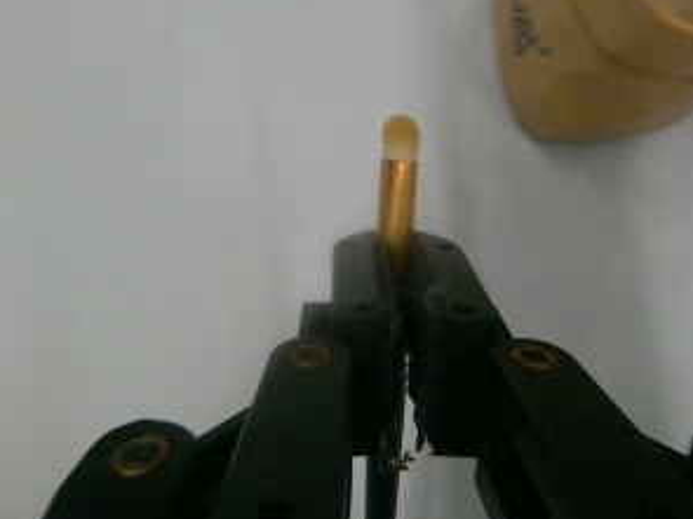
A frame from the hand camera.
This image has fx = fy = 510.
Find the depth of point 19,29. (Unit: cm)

19 cm

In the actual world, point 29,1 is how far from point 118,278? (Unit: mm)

112 mm

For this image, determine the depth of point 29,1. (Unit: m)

0.19 m

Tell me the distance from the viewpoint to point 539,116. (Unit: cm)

17 cm

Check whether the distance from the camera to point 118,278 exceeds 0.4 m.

no

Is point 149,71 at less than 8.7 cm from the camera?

no

